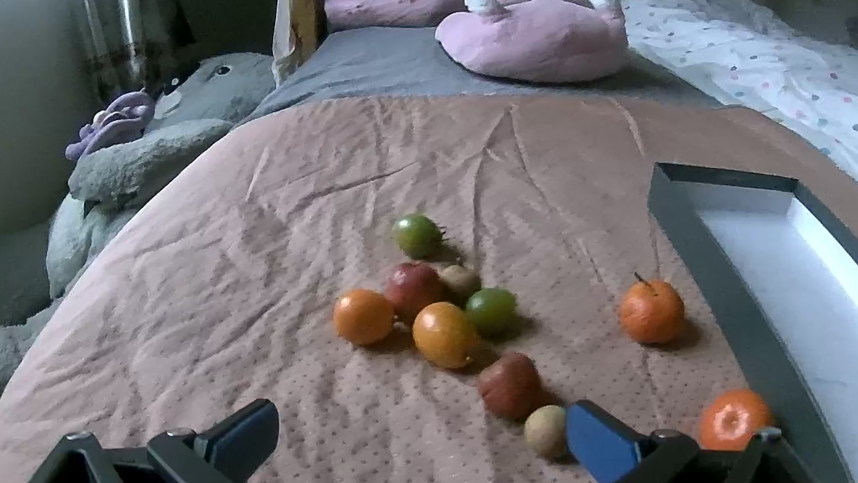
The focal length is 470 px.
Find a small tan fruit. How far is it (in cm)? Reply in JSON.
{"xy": [546, 432], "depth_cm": 19.8}
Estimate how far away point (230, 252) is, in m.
0.331
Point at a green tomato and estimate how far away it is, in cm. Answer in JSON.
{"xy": [416, 234], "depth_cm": 32.3}
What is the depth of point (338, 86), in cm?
67.5
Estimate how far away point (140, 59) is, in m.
1.073
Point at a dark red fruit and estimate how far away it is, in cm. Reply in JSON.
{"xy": [510, 386], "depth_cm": 21.3}
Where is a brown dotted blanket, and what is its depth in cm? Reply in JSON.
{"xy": [301, 206], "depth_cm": 38.3}
